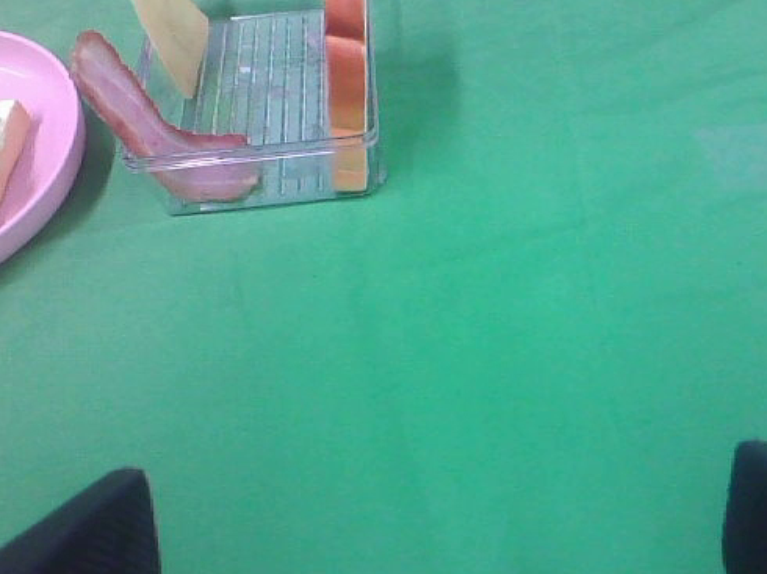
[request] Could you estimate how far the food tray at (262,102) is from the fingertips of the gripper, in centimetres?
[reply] 40.4 cm.
